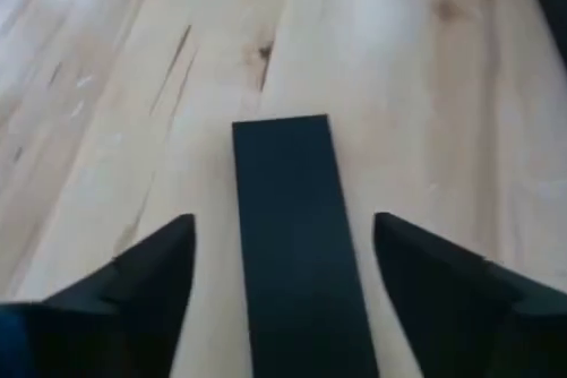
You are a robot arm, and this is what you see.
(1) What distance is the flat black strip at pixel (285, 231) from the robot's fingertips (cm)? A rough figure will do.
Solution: 5 centimetres
